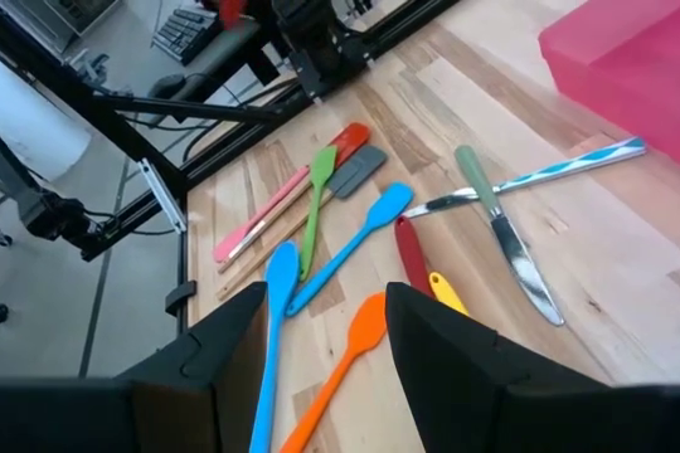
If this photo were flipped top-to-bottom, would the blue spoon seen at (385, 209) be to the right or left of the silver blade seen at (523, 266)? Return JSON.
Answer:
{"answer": "left"}
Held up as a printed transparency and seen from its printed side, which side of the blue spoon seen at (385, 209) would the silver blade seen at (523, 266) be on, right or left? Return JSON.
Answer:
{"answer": "right"}
